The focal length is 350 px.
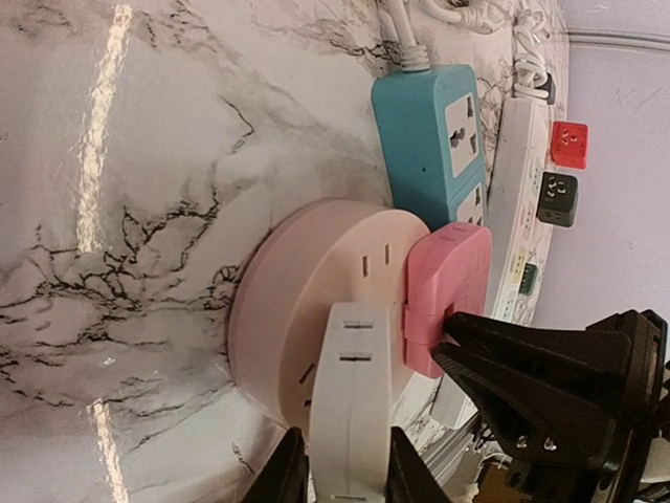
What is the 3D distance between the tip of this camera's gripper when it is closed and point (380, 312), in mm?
40

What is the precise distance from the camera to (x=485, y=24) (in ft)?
0.588

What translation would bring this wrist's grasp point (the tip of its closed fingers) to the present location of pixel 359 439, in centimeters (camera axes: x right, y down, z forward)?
(0.3, -1.3, -2.2)

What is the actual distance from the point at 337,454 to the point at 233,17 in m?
0.124

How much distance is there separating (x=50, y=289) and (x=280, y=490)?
0.075 metres

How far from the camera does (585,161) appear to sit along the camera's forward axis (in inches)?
18.01

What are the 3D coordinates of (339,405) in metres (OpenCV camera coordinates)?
(0.000, 0.033, 0.074)

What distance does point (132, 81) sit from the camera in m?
0.074

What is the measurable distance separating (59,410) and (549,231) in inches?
28.82

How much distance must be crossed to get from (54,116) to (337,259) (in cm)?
8.9

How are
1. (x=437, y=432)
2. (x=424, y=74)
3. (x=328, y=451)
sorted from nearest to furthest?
(x=328, y=451) < (x=424, y=74) < (x=437, y=432)

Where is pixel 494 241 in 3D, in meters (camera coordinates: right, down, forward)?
(0.126, -0.014, 0.273)

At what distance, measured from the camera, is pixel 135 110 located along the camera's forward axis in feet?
0.253

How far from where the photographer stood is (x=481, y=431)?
19.88 inches

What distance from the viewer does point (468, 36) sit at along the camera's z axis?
0.667ft

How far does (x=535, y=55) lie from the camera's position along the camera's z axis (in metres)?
0.264

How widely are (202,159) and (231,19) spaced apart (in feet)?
0.151

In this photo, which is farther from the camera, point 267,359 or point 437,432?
point 437,432

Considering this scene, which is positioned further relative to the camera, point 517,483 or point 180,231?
point 517,483

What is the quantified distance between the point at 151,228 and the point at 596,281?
780 mm

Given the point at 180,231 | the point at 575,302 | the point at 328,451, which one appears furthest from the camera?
the point at 575,302

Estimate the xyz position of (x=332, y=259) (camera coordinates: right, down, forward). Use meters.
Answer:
(-0.003, 0.000, 0.105)

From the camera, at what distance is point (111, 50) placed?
2.64 inches

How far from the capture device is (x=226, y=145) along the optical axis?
0.101 meters

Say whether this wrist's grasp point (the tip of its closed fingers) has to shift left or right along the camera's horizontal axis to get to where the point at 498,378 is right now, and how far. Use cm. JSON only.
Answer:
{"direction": "right", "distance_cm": 5.8}

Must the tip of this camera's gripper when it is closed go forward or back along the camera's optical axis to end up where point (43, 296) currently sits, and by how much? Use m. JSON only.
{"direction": "back", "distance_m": 0.025}
